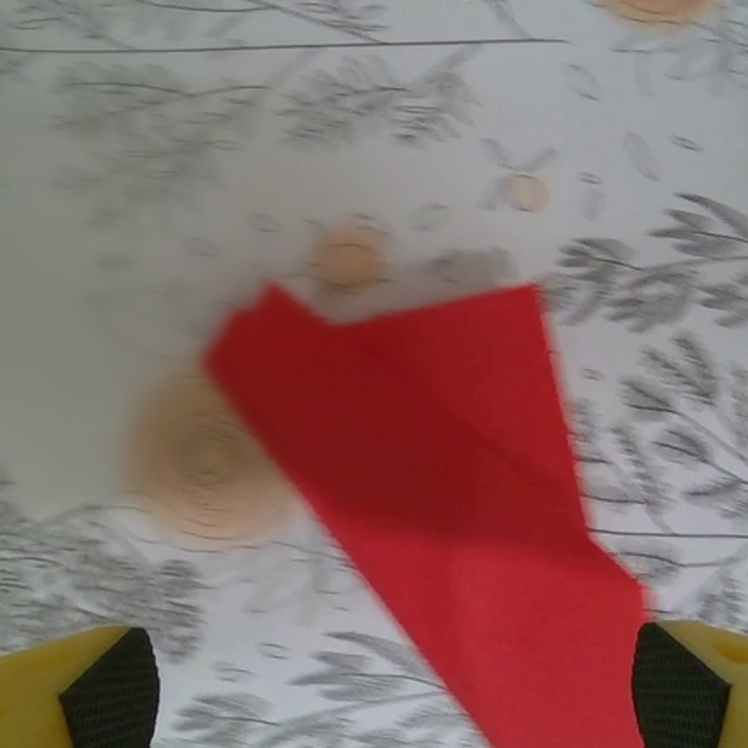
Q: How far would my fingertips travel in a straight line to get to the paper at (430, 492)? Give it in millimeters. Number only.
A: 65
